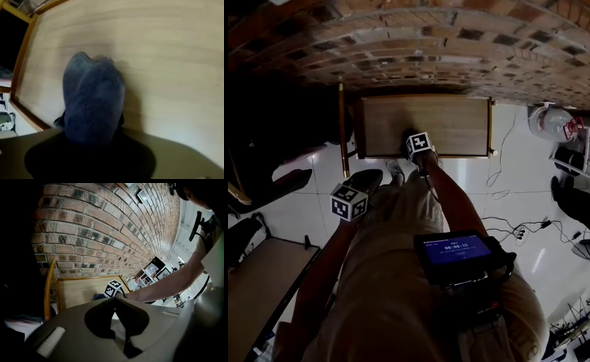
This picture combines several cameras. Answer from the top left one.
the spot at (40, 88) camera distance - 6 inches.
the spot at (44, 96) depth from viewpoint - 6 inches.
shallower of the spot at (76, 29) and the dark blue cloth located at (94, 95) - The dark blue cloth located at (94, 95).
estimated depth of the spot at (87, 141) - 3 inches.
